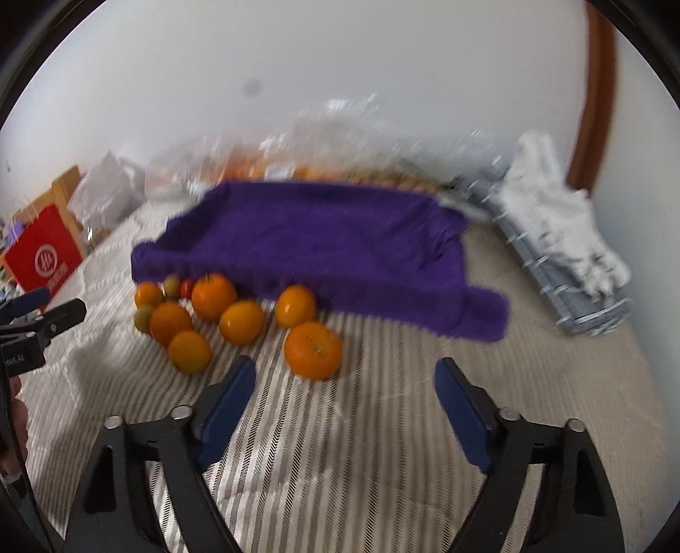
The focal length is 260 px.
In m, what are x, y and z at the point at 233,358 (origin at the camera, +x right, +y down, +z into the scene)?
(-0.087, 0.054, 0.189)

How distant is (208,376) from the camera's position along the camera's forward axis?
0.17 meters

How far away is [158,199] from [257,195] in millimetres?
258

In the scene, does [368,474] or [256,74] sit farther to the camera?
[256,74]

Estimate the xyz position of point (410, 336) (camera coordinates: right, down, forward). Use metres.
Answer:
(0.055, 0.039, 0.212)

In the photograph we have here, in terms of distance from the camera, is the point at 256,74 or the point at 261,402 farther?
the point at 256,74

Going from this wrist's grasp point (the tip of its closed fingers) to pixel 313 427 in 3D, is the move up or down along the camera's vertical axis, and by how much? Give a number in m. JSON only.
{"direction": "down", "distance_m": 0.053}

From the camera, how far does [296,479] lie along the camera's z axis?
12.7 centimetres

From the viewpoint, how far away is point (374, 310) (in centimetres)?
22.1

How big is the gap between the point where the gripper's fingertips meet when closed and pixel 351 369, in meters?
0.06

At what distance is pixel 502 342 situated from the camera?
0.20 metres

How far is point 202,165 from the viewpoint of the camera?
1.305 ft

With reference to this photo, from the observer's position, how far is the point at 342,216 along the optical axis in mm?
343

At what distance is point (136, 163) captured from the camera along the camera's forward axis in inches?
19.49

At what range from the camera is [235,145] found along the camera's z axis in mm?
423

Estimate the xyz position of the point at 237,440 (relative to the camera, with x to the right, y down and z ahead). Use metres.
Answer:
(-0.070, 0.099, 0.141)

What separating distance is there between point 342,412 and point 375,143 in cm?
40.8

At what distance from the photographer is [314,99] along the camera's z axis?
0.40 meters

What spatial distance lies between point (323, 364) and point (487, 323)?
14.4 cm

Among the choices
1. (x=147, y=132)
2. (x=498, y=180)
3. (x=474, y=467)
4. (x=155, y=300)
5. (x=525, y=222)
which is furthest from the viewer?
(x=147, y=132)

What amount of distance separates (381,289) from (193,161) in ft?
1.48

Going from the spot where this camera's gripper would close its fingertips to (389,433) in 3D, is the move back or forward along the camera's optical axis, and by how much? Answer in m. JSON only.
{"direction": "forward", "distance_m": 0.023}

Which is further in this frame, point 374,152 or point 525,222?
point 374,152

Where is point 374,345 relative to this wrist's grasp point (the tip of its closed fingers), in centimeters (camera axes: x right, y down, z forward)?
(2.3, 0.8, 7.7)

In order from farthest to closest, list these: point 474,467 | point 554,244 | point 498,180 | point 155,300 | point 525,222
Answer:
point 498,180 → point 525,222 → point 554,244 → point 155,300 → point 474,467

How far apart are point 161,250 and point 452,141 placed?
0.42 meters

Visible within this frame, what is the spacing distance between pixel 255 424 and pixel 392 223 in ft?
0.89
